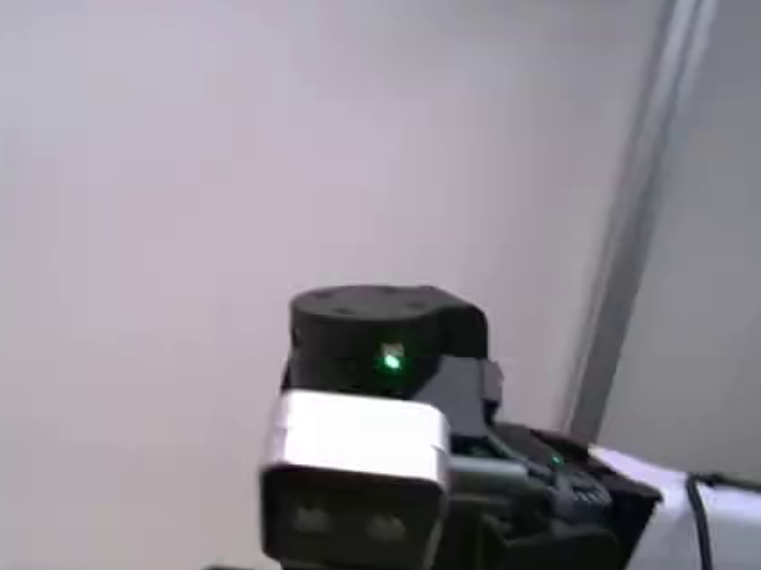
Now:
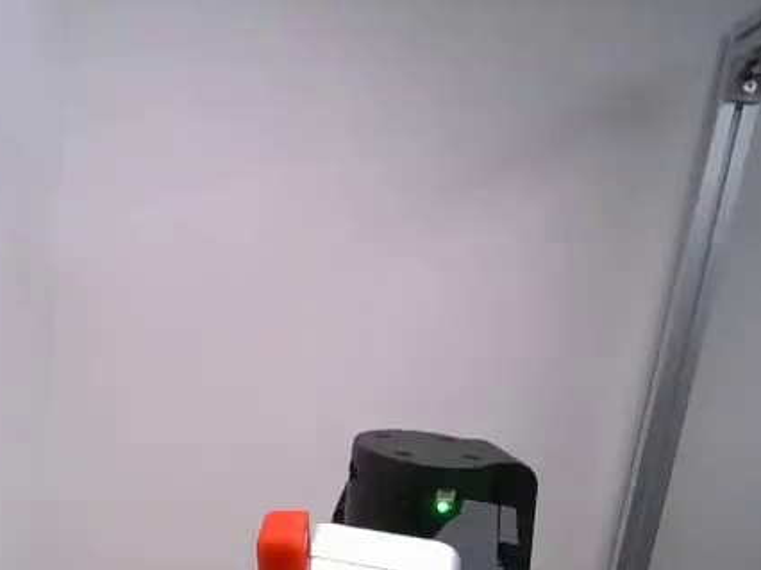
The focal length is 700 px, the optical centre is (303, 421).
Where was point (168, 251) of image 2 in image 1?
[109, 111]
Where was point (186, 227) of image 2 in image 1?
[127, 84]
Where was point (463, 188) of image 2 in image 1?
[424, 37]
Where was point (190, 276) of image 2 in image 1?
[133, 139]
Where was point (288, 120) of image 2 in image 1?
out of view
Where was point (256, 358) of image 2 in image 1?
[208, 228]
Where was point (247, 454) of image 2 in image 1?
[203, 330]
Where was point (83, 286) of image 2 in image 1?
[17, 152]
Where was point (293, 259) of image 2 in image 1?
[244, 119]
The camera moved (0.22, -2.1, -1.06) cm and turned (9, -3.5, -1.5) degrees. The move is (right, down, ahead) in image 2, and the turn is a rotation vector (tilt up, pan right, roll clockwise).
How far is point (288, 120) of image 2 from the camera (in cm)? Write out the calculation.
In image 1: out of view, so can't triangulate
Depth by eye ≈ 84.1 cm
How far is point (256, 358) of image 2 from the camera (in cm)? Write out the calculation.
In image 1: (208, 228)
Lens distortion: small
With the camera's turn undone = (208, 228) rotated by (-9, 3.5, 1.5) degrees = (257, 341)
Parallax in y = 341 - 358 = -17 px
Pixels from centre = 341 - 421 = -80 px
Depth = (focal length × move down - pixels from centre × move ahead) / parallax = (700 × (-2.1) - (-80) × (-1.06)) / (-17) = (-1470 - 84.8) / (-17) = -1554.8 / (-17) = 91.5 cm
